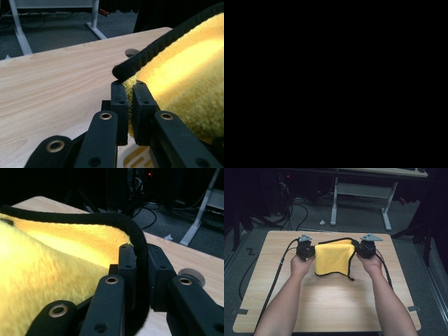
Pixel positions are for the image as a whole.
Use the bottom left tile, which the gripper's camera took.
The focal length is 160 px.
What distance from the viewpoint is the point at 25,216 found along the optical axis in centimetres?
17.2

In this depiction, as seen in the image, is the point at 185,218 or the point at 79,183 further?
the point at 185,218

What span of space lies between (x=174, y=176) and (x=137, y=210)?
1.763 ft

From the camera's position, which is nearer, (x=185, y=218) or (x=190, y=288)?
(x=190, y=288)

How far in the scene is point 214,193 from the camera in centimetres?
120.9

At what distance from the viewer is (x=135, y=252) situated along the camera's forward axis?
10.1 centimetres

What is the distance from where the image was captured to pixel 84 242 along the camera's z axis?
14.3cm

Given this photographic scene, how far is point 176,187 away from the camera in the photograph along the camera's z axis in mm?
1273

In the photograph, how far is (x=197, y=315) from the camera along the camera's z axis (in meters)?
0.049

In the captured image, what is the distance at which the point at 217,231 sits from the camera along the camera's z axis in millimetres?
1402

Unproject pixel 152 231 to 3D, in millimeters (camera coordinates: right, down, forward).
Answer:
(378, -188, 1431)

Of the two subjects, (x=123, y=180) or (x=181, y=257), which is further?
(x=123, y=180)

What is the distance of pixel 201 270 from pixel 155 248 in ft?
0.817

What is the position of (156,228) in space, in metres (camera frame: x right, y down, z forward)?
(0.429, -0.221, 1.466)

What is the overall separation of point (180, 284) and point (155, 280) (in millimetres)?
14

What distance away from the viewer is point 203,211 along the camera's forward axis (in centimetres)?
131.6

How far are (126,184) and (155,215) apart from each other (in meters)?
0.475
